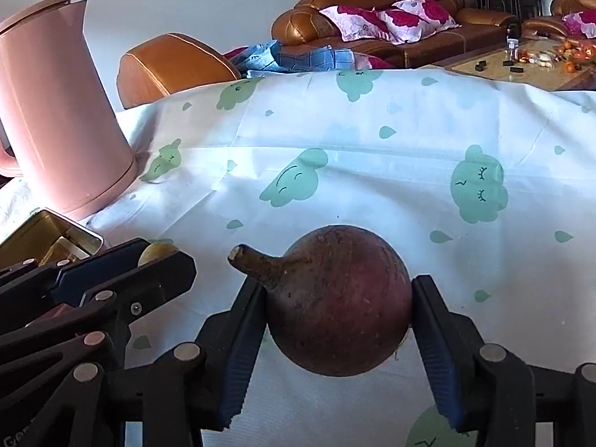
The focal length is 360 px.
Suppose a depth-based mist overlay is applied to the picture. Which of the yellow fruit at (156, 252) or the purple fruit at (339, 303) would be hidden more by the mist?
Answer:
The yellow fruit
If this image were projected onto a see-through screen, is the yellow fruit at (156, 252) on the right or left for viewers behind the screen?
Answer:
Right
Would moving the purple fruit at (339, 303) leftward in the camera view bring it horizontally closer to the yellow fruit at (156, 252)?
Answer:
Yes
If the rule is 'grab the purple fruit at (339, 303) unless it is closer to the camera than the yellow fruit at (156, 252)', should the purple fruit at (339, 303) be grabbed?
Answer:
No
